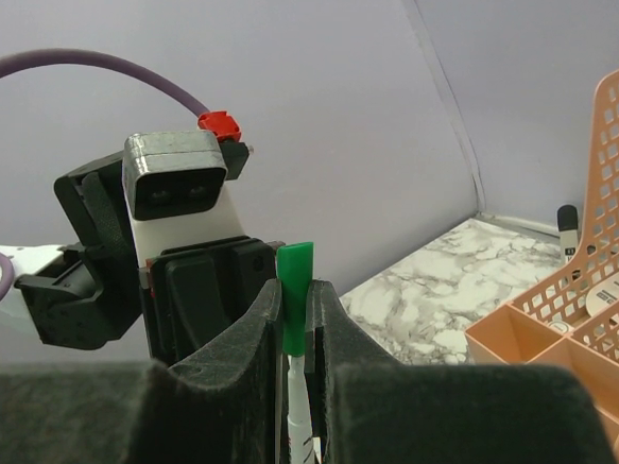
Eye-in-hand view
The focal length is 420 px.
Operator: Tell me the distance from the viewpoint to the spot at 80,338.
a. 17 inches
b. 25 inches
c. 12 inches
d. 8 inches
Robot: c. 12 inches
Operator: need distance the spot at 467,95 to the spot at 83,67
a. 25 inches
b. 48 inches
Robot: a. 25 inches
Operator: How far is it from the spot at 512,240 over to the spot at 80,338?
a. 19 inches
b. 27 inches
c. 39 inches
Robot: b. 27 inches
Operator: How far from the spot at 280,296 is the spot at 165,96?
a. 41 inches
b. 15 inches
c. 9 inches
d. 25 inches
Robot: d. 25 inches
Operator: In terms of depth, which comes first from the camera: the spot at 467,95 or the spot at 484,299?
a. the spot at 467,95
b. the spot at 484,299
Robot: b. the spot at 484,299
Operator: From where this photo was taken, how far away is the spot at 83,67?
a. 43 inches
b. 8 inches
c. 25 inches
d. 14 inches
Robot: c. 25 inches
